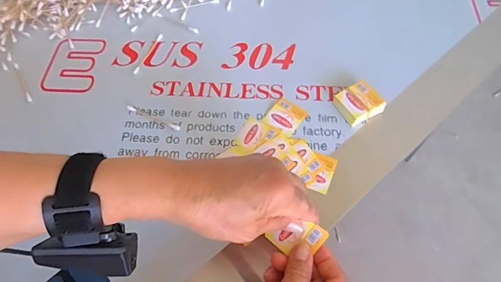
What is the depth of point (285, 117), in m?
0.409
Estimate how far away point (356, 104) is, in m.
0.402
